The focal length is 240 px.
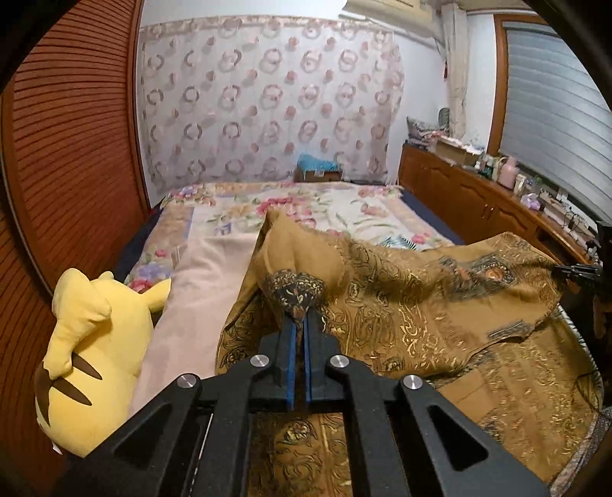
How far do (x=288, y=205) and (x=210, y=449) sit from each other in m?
1.097

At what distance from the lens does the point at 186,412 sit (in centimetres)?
5.2

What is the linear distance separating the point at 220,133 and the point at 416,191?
5.585 ft

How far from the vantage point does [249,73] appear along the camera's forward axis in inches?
52.93

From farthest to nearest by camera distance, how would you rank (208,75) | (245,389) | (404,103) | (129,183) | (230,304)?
(404,103) > (208,75) > (129,183) > (230,304) > (245,389)

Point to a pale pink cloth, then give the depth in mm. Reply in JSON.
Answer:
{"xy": [195, 291], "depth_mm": 228}

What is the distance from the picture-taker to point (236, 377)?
0.226 ft

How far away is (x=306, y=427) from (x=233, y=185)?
4.164ft

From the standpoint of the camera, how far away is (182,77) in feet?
4.060

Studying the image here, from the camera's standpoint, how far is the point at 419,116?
1.740 meters

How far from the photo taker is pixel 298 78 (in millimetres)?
1435

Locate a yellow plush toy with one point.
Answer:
[91, 356]

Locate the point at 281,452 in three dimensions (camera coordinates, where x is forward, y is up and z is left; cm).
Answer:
(12.1, -13.4, 1.1)

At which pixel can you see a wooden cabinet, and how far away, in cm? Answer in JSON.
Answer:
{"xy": [478, 195], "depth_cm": 119.9}

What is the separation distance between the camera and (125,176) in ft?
2.365

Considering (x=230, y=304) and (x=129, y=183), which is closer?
(x=230, y=304)

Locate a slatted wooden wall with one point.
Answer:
(68, 152)

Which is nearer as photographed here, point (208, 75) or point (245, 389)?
point (245, 389)

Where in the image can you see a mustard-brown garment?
[413,291]

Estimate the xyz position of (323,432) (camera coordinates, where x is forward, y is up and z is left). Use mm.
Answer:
(135, -125, -18)

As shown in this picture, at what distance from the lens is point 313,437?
13.2 cm

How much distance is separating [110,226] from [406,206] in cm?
141.0
